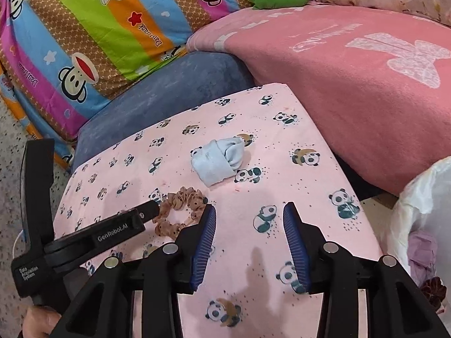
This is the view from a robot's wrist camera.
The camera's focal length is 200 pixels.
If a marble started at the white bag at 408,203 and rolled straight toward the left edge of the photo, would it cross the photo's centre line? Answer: yes
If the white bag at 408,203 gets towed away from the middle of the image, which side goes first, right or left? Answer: right
